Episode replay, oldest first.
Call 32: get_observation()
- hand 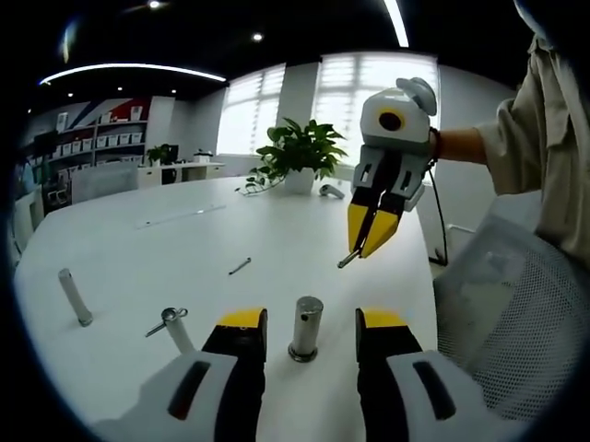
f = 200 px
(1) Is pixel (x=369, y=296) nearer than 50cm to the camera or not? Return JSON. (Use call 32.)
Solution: {"value": true}
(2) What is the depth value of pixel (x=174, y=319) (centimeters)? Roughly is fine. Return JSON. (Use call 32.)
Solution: {"value_cm": 9}
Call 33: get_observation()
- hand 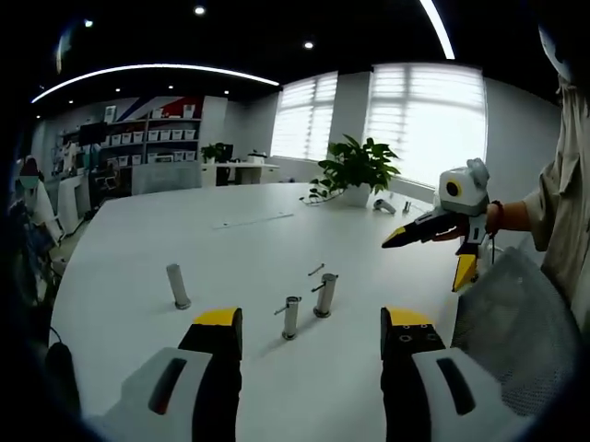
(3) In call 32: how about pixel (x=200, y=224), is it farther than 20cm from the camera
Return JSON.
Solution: {"value": true}
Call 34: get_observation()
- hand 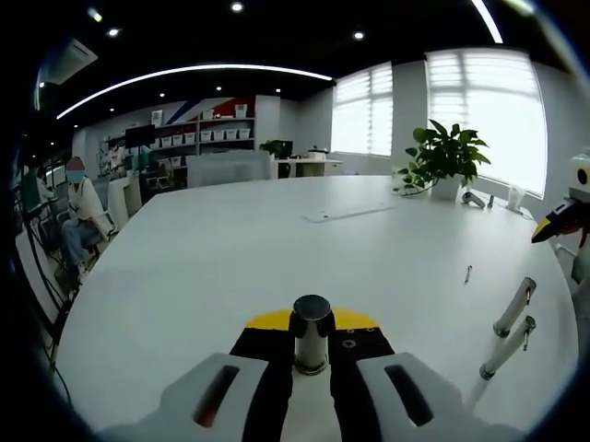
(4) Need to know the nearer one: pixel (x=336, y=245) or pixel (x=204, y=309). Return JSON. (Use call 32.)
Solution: {"value": "pixel (x=204, y=309)"}
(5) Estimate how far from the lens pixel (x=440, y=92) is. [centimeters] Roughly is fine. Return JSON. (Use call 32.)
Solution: {"value_cm": 157}
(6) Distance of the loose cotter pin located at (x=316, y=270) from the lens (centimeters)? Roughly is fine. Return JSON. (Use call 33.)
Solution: {"value_cm": 37}
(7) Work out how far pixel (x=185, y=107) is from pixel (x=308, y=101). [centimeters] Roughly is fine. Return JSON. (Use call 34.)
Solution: {"value_cm": 341}
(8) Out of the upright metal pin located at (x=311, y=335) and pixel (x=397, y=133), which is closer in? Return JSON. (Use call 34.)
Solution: {"value": "upright metal pin located at (x=311, y=335)"}
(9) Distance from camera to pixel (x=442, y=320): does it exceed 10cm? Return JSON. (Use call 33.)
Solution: {"value": true}
